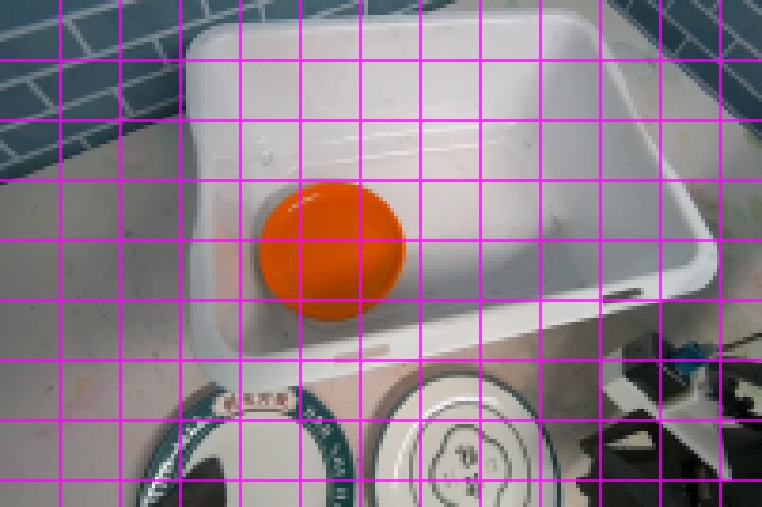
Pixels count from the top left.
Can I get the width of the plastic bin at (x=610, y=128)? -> around 41.8cm
